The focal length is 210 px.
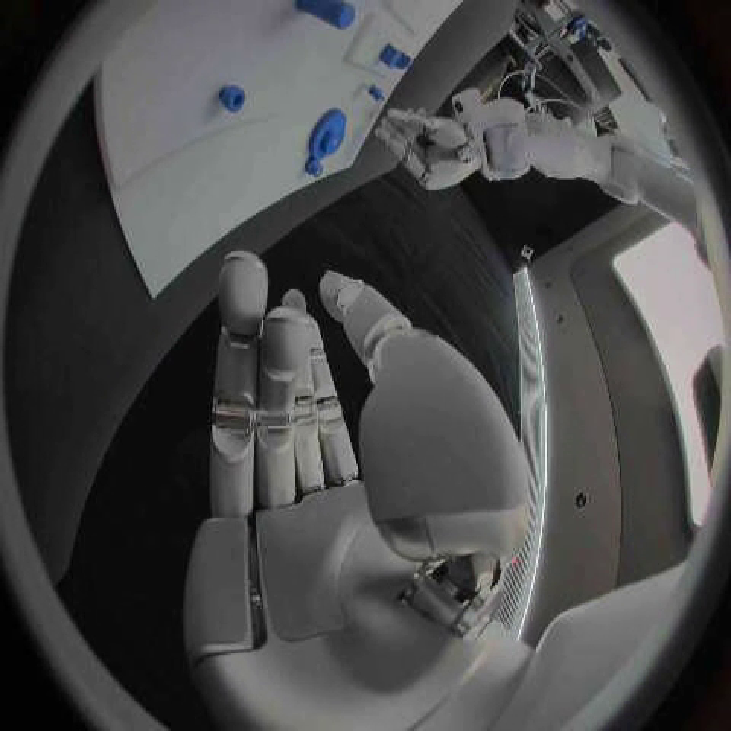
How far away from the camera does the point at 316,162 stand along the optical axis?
0.218 metres

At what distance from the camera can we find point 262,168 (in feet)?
0.539

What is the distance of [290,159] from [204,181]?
11.5 centimetres

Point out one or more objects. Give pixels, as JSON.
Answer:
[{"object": "board", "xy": [183, 181]}]

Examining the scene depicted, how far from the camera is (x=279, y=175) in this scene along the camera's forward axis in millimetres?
197

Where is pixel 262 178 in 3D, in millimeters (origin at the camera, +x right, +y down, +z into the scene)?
(-108, -165, 177)

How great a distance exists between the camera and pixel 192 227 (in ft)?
0.435

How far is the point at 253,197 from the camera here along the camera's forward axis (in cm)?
18.6

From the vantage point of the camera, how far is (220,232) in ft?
0.570

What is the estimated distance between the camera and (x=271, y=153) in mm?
157

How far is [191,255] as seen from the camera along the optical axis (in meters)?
0.151

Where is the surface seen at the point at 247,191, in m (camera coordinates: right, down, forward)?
(-0.121, -0.149, 0.170)
